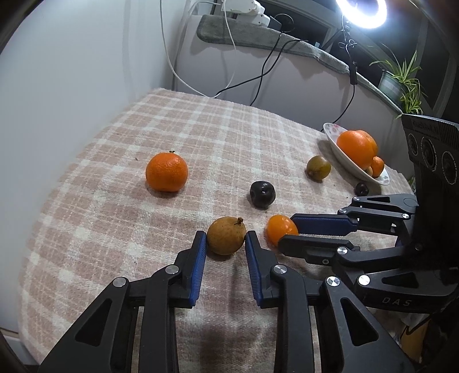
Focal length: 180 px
If I want a cropped picture showing the green-brown fruit seen at (318, 167) without the brown round fruit seen at (226, 235), should I cut from the right or left side? Answer: left
Suppose a cable pulls the mandarin seen at (166, 171) and the green-brown fruit seen at (318, 167) toward the lens at the same speed. Does the mandarin seen at (166, 171) arrive first? Answer: yes
In this photo, which way should my eyes move to go from the brown round fruit seen at (226, 235) to the green-brown fruit seen at (318, 167), left or right? Answer: right
If this photo were converted to a disparity image with closer points shown lighter, which would be lighter, the green-brown fruit seen at (318, 167) or the mandarin seen at (166, 171)? Answer: the mandarin
Excluding the object nearer the right edge of the view, which one remains, the mandarin seen at (166, 171) or the dark plum seen at (262, 193)? Answer: the mandarin
